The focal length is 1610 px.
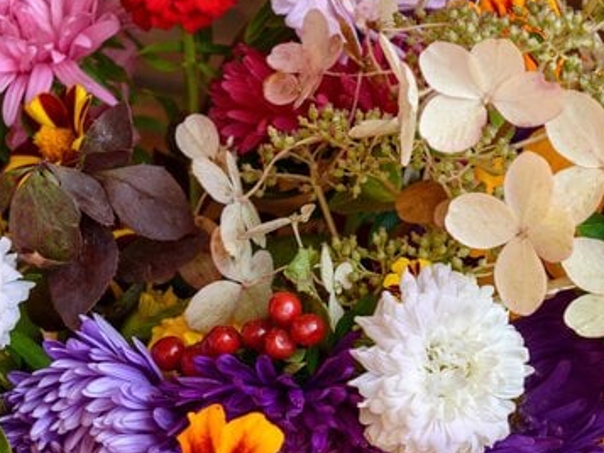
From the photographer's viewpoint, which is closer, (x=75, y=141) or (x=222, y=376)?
(x=222, y=376)

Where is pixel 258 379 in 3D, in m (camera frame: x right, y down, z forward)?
(-0.01, 0.05, 0.53)

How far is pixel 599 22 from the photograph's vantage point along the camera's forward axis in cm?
55

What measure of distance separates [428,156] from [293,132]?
61 millimetres

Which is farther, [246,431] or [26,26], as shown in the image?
[26,26]

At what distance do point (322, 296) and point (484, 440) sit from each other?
3.5 inches

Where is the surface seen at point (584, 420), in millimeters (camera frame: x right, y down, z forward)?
(101, 69, 576)

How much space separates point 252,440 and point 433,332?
7cm

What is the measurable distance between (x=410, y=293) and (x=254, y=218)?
0.08m

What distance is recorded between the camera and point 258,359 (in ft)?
1.76

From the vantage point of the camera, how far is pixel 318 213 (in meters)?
0.65

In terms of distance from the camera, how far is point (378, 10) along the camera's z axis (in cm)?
61

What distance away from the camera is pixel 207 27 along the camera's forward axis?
688 mm

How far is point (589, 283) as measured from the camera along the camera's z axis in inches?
20.8

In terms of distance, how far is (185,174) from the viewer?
0.65 meters

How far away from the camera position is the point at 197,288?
609 mm

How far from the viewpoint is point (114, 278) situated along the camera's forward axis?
0.60m

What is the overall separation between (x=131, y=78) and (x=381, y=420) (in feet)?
0.80

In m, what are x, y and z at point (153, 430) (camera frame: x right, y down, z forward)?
(-0.05, 0.07, 0.53)

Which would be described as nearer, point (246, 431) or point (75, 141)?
point (246, 431)

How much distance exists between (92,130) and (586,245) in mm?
185
